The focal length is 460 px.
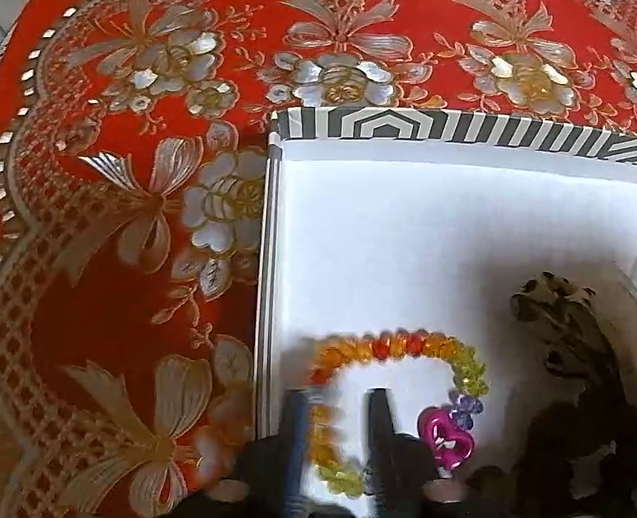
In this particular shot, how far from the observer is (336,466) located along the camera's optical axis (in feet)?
0.499

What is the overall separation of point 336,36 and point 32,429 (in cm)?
24.7

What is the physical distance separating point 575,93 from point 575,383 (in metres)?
0.166

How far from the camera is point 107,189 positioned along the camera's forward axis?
19.9 centimetres

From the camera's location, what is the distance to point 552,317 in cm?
15.2

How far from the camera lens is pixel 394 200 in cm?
19.0

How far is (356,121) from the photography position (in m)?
0.173

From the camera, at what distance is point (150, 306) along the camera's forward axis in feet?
0.585

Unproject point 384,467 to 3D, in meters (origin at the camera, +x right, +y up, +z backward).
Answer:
(0.013, -0.041, -0.082)

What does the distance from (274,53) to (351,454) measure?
7.86 inches

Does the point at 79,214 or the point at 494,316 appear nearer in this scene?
the point at 494,316

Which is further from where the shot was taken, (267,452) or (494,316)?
(494,316)

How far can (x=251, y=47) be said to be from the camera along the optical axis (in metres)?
0.230

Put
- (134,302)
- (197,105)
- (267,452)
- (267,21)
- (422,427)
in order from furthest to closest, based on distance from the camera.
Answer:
(267,21), (197,105), (134,302), (422,427), (267,452)

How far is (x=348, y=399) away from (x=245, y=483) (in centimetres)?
8.5

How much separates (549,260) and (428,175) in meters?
0.065

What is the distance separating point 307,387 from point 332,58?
16.6cm

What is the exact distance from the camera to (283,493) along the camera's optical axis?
79mm

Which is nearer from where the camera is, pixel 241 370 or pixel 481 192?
pixel 241 370

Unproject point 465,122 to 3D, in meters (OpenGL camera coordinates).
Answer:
(0.058, 0.056, -0.171)

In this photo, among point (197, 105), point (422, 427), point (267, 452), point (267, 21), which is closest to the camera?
point (267, 452)

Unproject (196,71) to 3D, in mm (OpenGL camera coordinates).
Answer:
(-65, 101, -224)

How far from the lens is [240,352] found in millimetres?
172
